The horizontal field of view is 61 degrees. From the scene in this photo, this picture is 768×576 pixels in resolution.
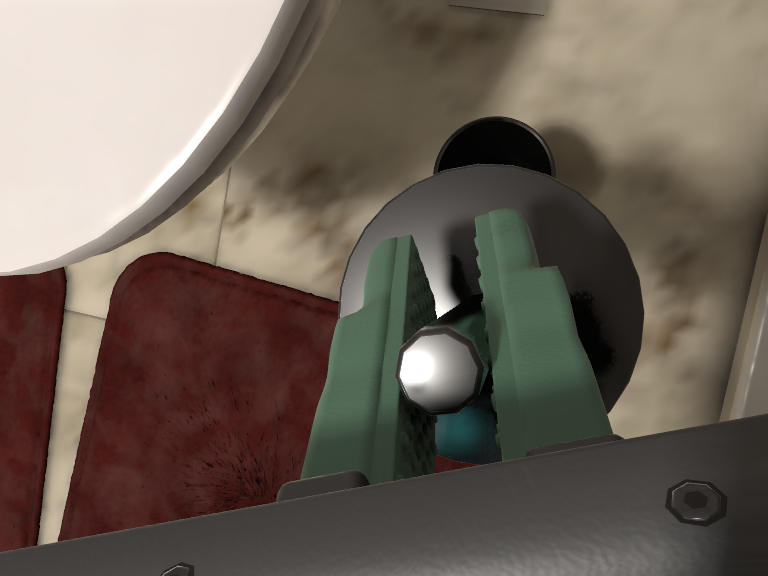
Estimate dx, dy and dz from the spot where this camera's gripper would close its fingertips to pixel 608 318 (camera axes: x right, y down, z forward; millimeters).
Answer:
(46, 15, 28)

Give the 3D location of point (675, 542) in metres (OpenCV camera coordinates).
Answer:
(0.023, 0.021, 0.052)

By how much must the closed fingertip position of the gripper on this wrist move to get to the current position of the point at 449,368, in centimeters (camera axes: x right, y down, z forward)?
(-0.7, 1.8, -5.6)

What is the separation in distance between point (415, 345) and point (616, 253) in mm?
103

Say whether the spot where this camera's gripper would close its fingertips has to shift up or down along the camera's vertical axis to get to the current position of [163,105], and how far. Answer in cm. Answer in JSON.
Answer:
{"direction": "up", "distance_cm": 7.2}

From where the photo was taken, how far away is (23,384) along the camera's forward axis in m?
0.82

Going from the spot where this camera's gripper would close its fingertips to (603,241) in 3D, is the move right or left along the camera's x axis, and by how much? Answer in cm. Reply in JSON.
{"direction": "right", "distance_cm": 4.4}

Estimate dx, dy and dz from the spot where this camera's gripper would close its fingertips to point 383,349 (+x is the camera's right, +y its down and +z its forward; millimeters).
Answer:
(-16, 17, -40)

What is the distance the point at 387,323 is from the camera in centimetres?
11.9

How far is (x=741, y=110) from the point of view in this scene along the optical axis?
0.64 meters

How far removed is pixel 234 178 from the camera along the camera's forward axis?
2.474ft

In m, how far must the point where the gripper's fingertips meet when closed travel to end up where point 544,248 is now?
0.04

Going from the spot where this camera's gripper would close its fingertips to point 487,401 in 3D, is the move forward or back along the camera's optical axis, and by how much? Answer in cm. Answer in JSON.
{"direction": "forward", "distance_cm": 3.7}

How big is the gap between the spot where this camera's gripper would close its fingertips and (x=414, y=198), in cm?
4.4

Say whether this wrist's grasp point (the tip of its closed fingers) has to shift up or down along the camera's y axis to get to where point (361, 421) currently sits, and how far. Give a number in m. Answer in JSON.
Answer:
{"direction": "down", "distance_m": 0.026}

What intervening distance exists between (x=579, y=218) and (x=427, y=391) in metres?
0.10

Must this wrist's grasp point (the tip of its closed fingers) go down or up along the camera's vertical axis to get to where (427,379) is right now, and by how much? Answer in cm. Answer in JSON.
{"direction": "down", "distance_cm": 2.0}

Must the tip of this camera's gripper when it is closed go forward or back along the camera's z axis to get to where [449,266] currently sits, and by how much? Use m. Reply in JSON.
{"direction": "forward", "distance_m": 0.037}

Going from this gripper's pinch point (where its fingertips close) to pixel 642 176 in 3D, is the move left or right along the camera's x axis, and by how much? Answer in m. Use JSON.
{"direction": "right", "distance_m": 0.245}

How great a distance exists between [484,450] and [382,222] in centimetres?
7.3
